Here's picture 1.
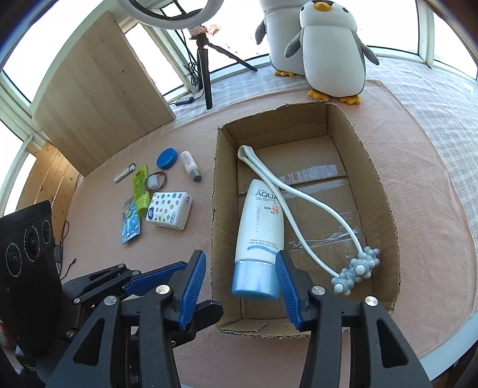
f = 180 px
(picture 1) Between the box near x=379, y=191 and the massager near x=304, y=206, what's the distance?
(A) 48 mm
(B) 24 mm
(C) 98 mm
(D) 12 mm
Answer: (C) 98 mm
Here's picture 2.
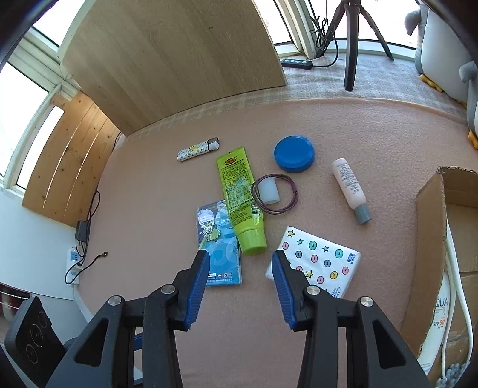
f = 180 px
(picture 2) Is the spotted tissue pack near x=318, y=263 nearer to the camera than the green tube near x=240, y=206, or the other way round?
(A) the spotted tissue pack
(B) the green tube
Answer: (A) the spotted tissue pack
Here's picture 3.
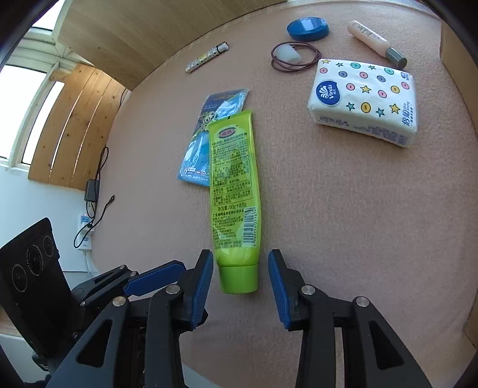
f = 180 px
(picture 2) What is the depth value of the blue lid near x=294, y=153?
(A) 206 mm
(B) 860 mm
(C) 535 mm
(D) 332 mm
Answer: (A) 206 mm
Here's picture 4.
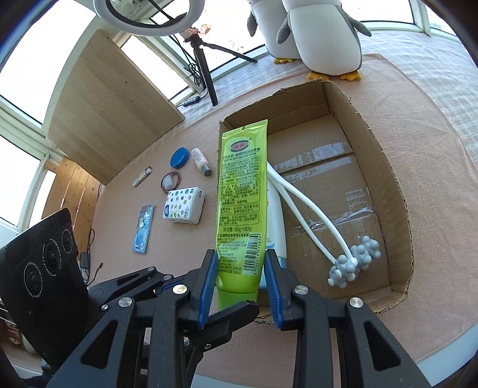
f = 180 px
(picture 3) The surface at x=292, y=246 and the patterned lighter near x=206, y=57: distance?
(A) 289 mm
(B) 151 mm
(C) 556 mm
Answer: (A) 289 mm
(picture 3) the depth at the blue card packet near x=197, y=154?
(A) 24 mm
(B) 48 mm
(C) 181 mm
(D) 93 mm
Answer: (C) 181 mm
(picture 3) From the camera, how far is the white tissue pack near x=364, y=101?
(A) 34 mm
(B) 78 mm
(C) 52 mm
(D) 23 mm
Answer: (B) 78 mm
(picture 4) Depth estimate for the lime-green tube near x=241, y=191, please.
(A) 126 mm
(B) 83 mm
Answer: (A) 126 mm
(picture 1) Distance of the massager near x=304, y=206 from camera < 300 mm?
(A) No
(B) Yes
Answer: (B) Yes
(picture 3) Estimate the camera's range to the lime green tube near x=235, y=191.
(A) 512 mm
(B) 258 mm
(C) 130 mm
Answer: (C) 130 mm
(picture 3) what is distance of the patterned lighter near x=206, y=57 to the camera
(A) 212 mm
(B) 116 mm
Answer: (A) 212 mm
